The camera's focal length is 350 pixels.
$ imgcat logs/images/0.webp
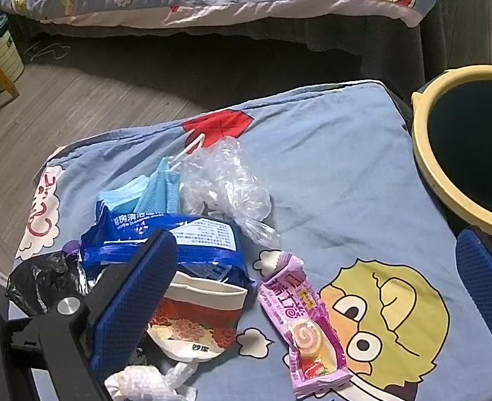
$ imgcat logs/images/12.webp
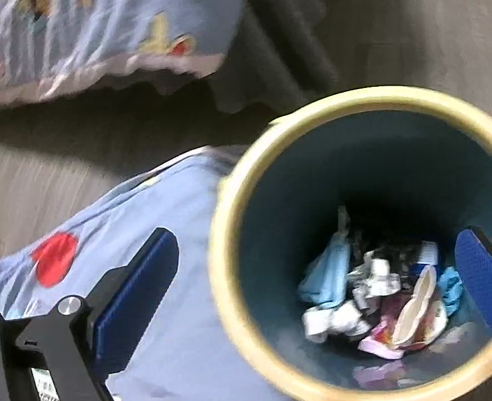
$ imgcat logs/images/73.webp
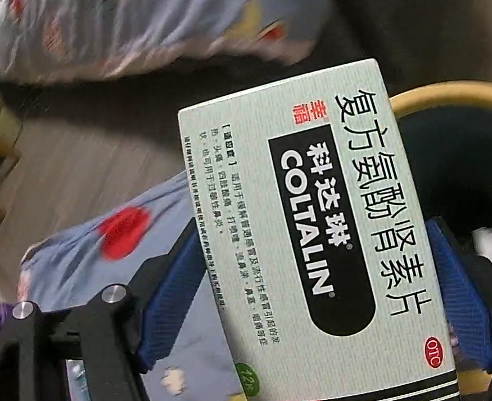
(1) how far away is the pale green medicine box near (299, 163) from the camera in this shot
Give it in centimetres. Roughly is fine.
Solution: 10
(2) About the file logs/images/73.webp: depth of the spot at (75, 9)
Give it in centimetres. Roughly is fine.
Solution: 62
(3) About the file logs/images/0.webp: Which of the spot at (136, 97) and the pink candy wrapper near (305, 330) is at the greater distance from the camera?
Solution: spot at (136, 97)
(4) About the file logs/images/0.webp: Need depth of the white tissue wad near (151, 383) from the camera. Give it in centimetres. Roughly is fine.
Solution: 26
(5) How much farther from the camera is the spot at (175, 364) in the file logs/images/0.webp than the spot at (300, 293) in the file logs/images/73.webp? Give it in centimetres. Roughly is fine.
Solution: 18
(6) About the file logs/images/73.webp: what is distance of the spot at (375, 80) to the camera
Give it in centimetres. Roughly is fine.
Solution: 10
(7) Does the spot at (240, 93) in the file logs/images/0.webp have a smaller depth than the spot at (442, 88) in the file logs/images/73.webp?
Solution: No
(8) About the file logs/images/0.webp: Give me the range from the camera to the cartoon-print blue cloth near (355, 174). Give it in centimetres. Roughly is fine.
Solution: 35
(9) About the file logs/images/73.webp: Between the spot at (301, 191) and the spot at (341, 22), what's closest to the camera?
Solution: spot at (301, 191)
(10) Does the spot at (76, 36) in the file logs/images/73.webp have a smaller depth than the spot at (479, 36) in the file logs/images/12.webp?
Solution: No
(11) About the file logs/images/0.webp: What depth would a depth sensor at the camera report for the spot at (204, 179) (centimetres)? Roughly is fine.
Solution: 35
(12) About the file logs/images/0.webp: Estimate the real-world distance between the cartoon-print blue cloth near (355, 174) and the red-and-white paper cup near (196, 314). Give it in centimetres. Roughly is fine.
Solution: 21
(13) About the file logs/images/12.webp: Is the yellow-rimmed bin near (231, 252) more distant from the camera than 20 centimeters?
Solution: Yes
